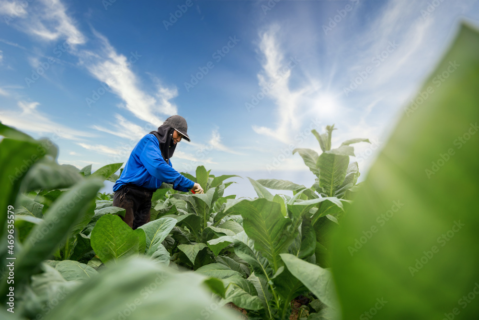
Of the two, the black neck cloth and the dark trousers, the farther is the black neck cloth.
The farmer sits 2.41 m from the camera.
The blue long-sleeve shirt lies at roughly 2.41 m from the camera.
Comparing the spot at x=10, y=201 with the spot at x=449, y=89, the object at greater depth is the spot at x=10, y=201.
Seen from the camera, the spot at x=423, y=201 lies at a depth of 0.54 m.
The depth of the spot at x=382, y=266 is 0.54 m.
